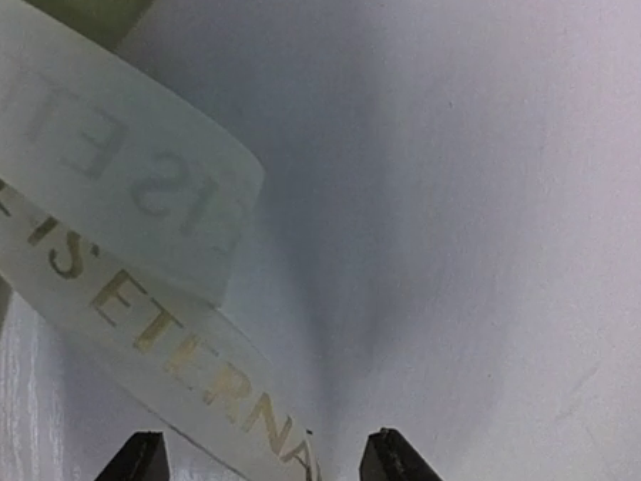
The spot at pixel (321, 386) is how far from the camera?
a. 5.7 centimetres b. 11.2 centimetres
b
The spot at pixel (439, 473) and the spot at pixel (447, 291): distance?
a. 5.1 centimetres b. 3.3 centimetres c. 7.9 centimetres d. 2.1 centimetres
a
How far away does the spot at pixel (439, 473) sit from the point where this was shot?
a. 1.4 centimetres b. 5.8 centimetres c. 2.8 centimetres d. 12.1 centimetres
d
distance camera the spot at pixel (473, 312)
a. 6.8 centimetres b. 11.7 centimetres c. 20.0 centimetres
b
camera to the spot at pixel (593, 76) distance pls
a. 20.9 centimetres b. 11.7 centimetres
b
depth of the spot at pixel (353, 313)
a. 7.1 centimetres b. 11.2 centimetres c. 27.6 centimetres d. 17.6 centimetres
b
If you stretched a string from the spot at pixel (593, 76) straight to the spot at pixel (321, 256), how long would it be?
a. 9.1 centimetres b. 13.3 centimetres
a
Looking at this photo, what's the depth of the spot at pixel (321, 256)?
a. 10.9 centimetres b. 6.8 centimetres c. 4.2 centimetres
a
